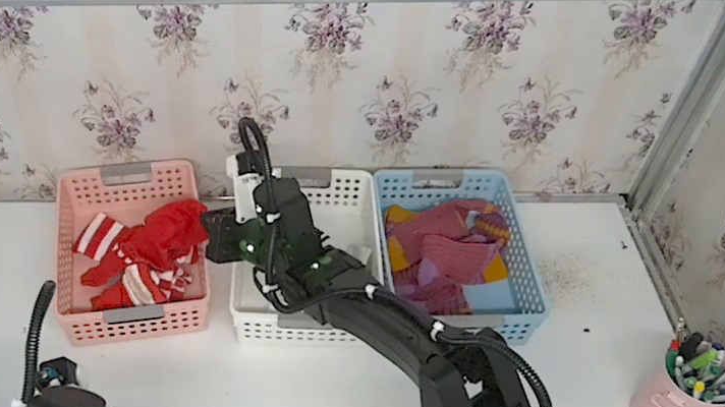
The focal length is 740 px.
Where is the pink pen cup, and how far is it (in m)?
(676, 403), 0.880 m
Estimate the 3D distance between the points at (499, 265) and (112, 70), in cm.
63.8
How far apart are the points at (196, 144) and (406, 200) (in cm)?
34.6
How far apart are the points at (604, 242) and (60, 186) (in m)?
0.850
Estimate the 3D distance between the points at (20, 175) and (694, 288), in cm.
107.0
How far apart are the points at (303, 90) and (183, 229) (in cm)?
28.3
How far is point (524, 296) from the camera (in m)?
1.052
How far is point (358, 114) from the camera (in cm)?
115.5
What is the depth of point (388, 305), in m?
0.771
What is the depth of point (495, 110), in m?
1.152
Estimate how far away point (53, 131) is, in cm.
114.9
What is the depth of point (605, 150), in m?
1.197
